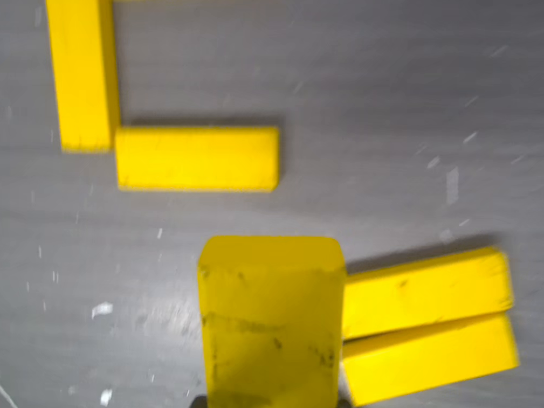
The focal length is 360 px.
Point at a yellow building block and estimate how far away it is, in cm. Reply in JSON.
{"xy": [78, 5], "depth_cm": 18.4}
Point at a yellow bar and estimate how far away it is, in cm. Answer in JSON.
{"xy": [402, 362], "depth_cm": 19.9}
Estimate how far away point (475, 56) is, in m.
0.178
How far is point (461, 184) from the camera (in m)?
0.190
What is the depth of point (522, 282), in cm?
19.5
